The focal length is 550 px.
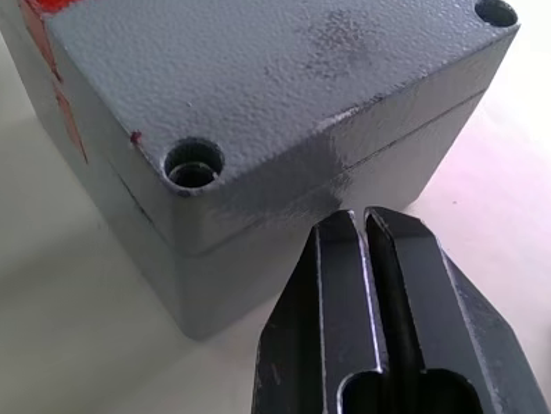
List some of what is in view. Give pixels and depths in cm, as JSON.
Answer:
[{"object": "lid", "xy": [268, 27], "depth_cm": 8.2}]

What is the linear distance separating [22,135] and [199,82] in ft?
0.243

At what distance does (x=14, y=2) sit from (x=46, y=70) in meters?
0.012

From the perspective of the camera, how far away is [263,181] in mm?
73

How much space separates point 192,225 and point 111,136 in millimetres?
17

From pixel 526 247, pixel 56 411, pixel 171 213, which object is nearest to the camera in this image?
pixel 171 213

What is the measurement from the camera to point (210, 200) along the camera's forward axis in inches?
2.69

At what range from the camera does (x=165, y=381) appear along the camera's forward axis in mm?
105

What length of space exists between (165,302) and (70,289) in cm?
2.0

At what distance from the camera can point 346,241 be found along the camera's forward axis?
89 millimetres

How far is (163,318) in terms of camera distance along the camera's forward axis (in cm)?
11.2

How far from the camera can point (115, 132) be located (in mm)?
74

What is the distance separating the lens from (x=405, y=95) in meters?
0.081

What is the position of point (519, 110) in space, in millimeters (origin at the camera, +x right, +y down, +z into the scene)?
(72, -28, 155)

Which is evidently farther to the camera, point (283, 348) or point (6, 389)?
point (6, 389)

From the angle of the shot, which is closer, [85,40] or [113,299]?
[85,40]

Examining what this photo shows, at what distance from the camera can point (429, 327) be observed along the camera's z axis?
0.066 metres

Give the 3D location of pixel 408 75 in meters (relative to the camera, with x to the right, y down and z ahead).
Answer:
(0.020, -0.019, 0.079)
